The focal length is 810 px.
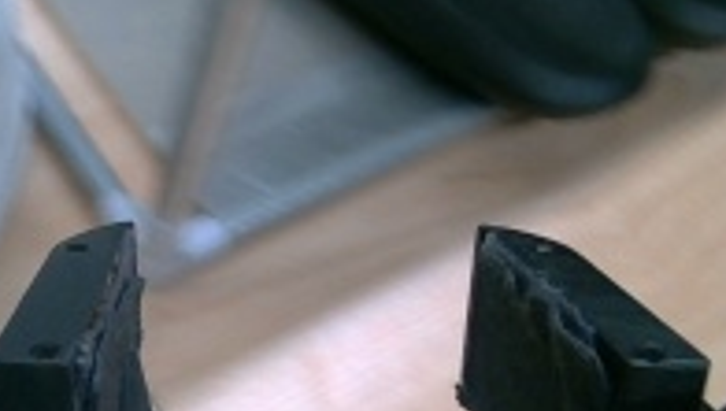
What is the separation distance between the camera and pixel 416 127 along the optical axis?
0.938 ft

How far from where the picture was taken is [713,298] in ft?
0.994

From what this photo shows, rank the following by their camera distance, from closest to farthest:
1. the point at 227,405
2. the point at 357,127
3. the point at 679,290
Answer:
the point at 227,405 < the point at 357,127 < the point at 679,290

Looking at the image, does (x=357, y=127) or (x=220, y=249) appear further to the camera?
(x=357, y=127)

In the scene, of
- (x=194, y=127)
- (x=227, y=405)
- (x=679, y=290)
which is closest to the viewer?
(x=194, y=127)

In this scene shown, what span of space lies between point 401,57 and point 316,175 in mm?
70

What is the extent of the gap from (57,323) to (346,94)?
8.43 inches

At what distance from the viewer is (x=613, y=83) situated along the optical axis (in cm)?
29.2

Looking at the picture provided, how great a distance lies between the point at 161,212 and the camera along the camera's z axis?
0.622ft

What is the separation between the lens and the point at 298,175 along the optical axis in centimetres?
25.4

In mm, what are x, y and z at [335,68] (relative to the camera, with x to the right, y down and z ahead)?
(-11, -47, 289)

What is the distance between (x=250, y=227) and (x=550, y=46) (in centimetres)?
12.1

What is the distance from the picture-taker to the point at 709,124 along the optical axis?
0.361m

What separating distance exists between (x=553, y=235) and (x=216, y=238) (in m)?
0.124

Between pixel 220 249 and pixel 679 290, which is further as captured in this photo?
pixel 679 290

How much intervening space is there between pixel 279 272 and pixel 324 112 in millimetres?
62

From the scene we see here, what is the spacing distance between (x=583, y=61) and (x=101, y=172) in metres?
0.164

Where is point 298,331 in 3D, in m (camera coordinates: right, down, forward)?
(-0.019, 0.036, 0.231)

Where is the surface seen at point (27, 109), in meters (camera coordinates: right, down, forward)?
(-0.099, -0.029, 0.229)

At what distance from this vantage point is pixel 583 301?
8.8 centimetres

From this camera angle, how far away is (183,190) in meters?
0.184

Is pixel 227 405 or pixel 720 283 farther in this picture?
pixel 720 283

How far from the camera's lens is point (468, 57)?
0.279m
